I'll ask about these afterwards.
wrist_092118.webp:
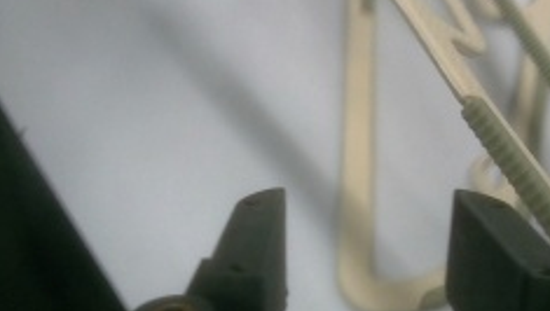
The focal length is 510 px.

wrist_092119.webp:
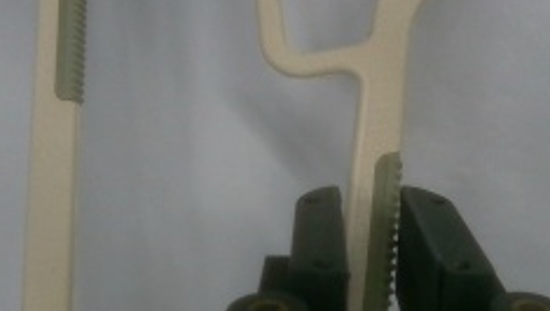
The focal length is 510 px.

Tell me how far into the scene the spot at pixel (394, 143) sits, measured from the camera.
about 95 mm
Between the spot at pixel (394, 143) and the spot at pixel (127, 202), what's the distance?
about 91 mm
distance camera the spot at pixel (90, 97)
about 167 mm
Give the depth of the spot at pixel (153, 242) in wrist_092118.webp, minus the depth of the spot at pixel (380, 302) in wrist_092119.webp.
120 mm
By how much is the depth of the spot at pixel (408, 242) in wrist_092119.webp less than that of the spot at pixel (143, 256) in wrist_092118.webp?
119 mm
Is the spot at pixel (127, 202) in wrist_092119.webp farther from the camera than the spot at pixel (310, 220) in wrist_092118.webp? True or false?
false
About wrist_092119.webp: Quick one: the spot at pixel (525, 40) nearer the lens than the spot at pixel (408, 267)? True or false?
false
